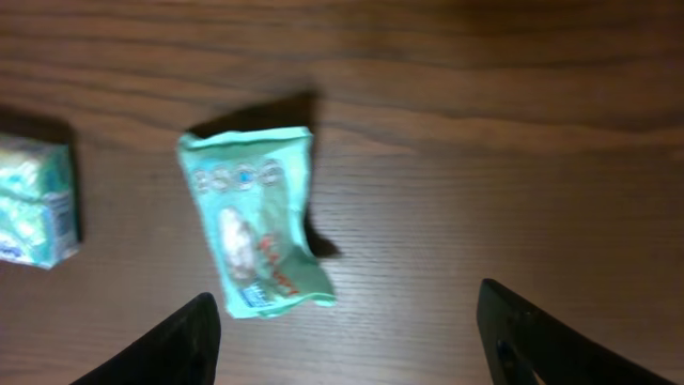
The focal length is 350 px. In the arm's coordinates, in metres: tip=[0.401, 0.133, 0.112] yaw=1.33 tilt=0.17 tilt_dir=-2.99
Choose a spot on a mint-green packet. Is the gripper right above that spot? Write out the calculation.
Mint-green packet: pixel (39, 239)
Spot straight below the gripper: (353, 195)
Gap right in the picture: about -0.187 m
Gap up in the picture: about -0.024 m
Picture right, in the arm's axes = (cos(yaw), sin(yaw)) = (cos(1.33), sin(1.33)) = (0.238, 0.971)
Picture up, in the arm's axes = (-sin(yaw), cos(yaw)) = (-0.971, 0.238)
Move = gap right * picture right + gap up * picture up = -0.187 * (0.238, 0.971) + (-0.024) * (-0.971, 0.238) = (-0.021, -0.187) m
Goal = tip + move = (0.401, 0.133) + (-0.021, -0.187) = (0.380, -0.054) m
Length of the move = sqrt((-0.021)^2 + (-0.187)^2) = 0.188 m
Lined up (within 0.02 m)? 0.188 >= 0.02, so no
